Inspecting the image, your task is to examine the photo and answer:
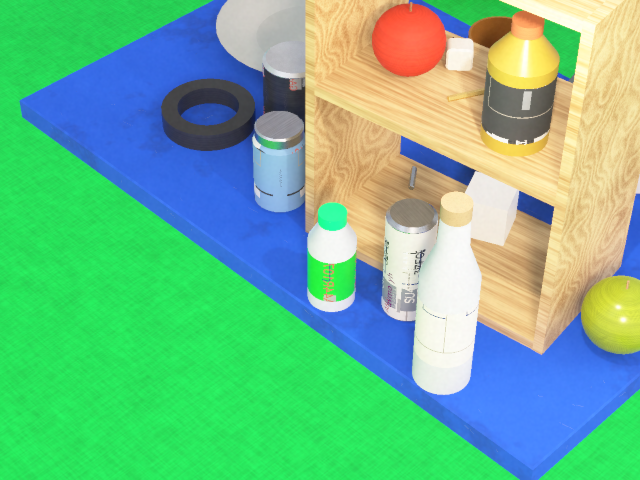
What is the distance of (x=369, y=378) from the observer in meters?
2.69

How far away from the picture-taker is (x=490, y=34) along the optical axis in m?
1.82

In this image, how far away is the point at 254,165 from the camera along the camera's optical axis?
161.6cm

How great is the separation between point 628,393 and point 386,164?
0.41 metres

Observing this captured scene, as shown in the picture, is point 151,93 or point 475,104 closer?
point 475,104

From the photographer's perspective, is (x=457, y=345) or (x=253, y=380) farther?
(x=253, y=380)

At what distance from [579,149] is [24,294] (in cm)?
176.2

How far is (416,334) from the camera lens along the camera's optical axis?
4.639 ft

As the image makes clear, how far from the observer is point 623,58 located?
51.18 inches

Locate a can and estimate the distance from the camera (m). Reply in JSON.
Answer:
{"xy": [406, 254], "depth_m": 1.446}

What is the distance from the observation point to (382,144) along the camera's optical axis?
165.9cm

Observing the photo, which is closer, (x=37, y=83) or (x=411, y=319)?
(x=411, y=319)

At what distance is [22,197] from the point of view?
10.072ft

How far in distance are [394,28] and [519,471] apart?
45.8 centimetres

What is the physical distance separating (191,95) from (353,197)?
10.73 inches

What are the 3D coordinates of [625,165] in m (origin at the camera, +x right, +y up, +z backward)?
(0.308, 0.075, -1.440)

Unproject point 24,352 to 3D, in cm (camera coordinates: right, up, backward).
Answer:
(-56.6, -21.5, -273.5)

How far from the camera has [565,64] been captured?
344.4 centimetres

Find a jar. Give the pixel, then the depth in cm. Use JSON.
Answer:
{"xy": [279, 161], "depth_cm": 158.6}
